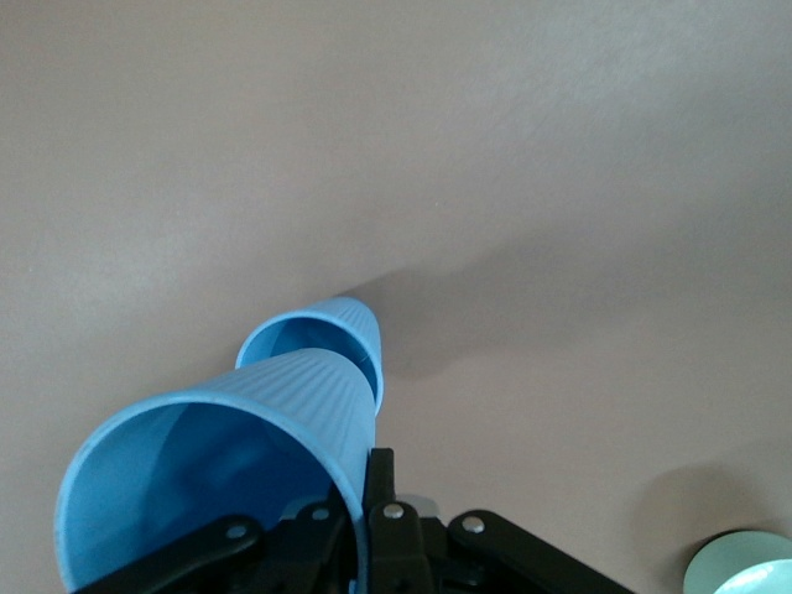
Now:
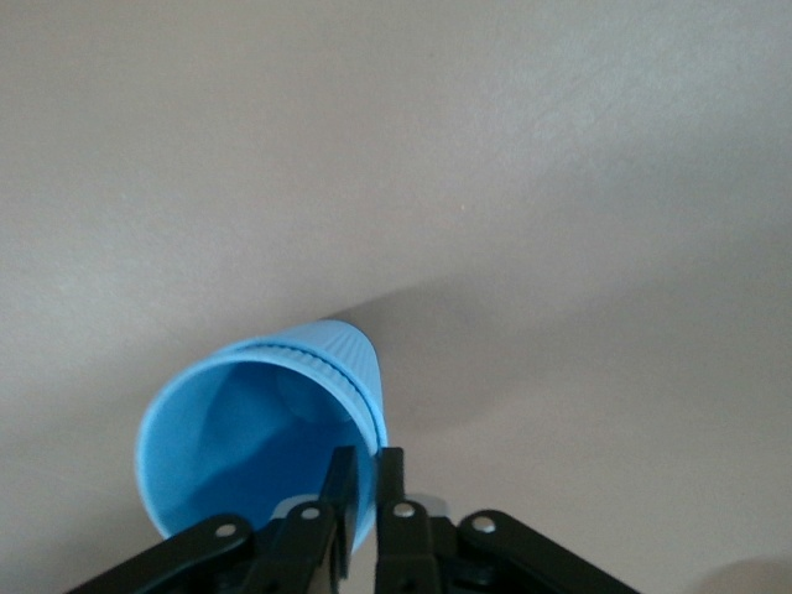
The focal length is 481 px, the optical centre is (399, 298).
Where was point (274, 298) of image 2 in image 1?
[296, 283]
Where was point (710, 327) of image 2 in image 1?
[641, 285]
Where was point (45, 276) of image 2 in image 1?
[123, 277]
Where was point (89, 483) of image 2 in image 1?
hidden
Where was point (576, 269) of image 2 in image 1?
[529, 246]
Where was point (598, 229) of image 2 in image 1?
[544, 213]
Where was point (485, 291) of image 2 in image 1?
[459, 268]
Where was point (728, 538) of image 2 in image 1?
[666, 452]
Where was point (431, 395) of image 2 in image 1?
[422, 351]
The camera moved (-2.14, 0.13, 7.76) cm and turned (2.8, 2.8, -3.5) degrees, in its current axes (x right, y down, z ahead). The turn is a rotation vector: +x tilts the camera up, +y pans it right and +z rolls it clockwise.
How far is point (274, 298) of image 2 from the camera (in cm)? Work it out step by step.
Match in image 1: (296, 283)
Lens distortion: small
With the camera's turn undone = (296, 283) rotated by (-2.8, -2.8, 3.5) degrees = (272, 299)
Parallax in x = 272 - 274 = -2 px, too small to triangulate
Depth by eye ≈ 27.2 cm
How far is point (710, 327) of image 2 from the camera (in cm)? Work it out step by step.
Match in image 1: (641, 285)
Lens distortion: small
With the camera's turn undone = (641, 285) rotated by (-2.8, -2.8, 3.5) degrees = (612, 322)
Parallax in x = 612 - 710 = -98 px
Pixels from centre = 612 - 399 = 213 px
Depth = (focal length * move right - pixels from centre * move ahead) / parallax = (481 * (-2.14) - 213 * 7.76) / (-98) = (-1029.34 - 1652.88) / (-98) = -2682.22 / (-98) = 27.4 cm
